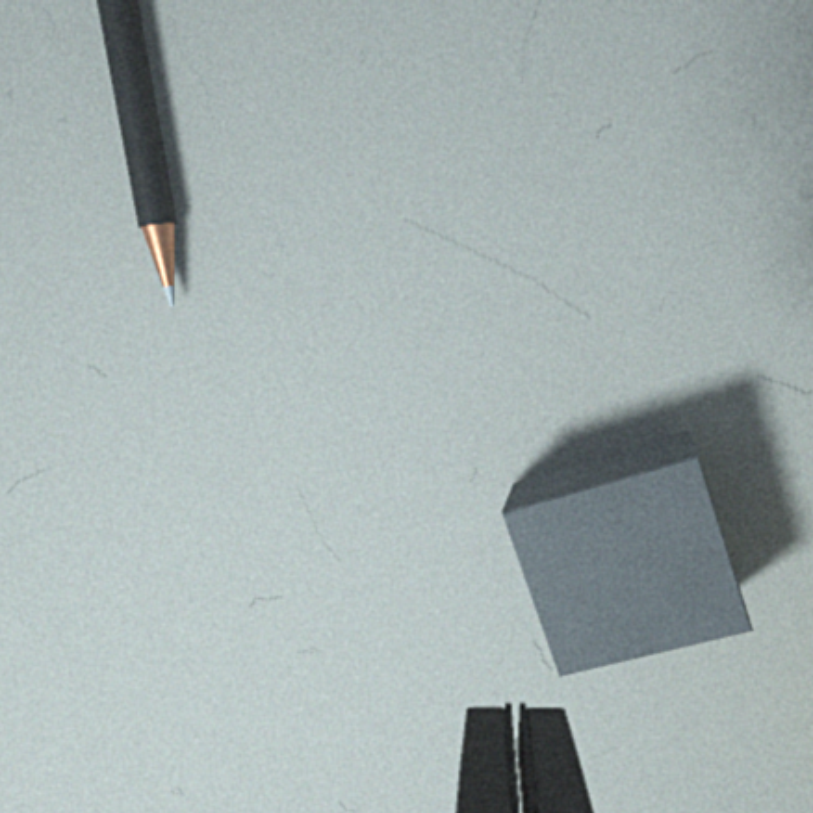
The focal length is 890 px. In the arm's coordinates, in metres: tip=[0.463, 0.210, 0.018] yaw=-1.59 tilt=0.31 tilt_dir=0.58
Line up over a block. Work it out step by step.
Block: at (626, 555)
Spot straight below the gripper: (551, 544)
Offset right in the picture ≈ 0.017 m
Offset up in the picture ≈ -0.002 m
Picture right, in the arm's axes = (cos(yaw), sin(yaw)) = (cos(-1.59), sin(-1.59)) = (-0.019, -1.000)
Picture up, in the arm's axes = (-sin(yaw), cos(yaw)) = (1.000, -0.019)
Move = offset right · picture right + offset up · picture up = 0.017 · (-0.019, -1.000) + (-0.002) · (1.000, -0.019) = (-0.002, -0.017) m
Target = tip + move = (0.463, 0.210) + (-0.002, -0.017) = (0.461, 0.193) m
Distance to move = √((-0.002)² + (-0.017)²) = 0.017 m
Lined up already (within 0.02 m)? 0.017 < 0.02, so yes
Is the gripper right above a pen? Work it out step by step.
Pen: at (140, 132)
Spot straight below the gripper: (551, 544)
Offset right in the picture ≈ -0.106 m
Offset up in the picture ≈ 0.093 m
Picture right, in the arm's axes = (cos(yaw), sin(yaw)) = (cos(-1.59), sin(-1.59)) = (-0.019, -1.000)
Picture up, in the arm's axes = (-sin(yaw), cos(yaw)) = (1.000, -0.019)
Move = offset right · picture right + offset up · picture up = -0.106 · (-0.019, -1.000) + 0.093 · (1.000, -0.019) = (0.095, 0.104) m
Target = tip + move = (0.463, 0.210) + (0.095, 0.104) = (0.558, 0.314) m
Distance to move = √(0.095² + 0.104²) = 0.141 m
Lined up (within 0.02 m)? 0.141 ≥ 0.02, so no
